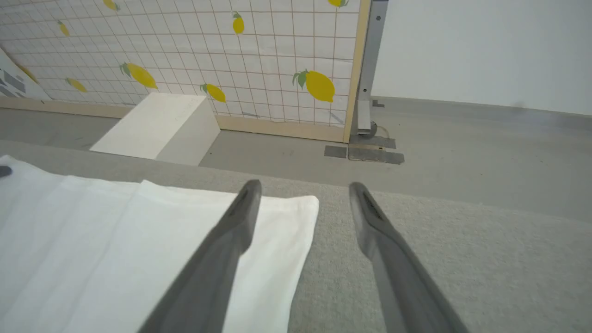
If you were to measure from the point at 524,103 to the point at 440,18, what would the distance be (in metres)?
0.42

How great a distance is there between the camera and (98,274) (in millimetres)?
164

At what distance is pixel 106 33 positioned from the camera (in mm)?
657

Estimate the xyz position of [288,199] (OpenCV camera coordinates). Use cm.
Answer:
(-0.7, 3.1, 21.2)

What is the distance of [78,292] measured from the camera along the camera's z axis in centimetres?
15.5

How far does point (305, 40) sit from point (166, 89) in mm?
517

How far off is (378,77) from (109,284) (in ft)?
2.69

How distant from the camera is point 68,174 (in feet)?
0.82

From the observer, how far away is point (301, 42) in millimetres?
565

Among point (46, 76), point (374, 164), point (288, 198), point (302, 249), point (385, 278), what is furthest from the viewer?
point (46, 76)

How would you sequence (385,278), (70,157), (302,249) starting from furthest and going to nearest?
(70,157)
(302,249)
(385,278)

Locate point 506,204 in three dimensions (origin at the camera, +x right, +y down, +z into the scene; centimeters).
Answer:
(56.0, 10.3, 59.1)

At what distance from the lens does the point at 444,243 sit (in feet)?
0.58

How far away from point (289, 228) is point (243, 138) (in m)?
0.69

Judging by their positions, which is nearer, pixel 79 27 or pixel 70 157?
pixel 70 157

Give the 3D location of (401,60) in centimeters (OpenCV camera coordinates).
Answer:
(32.8, -32.7, 70.2)

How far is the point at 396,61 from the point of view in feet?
2.33

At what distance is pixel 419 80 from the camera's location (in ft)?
2.42

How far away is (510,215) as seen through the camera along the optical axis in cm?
20.3

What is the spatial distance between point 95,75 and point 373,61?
3.162ft

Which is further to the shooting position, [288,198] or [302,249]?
[288,198]

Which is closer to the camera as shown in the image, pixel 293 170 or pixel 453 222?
pixel 453 222

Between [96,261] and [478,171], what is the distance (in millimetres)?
862
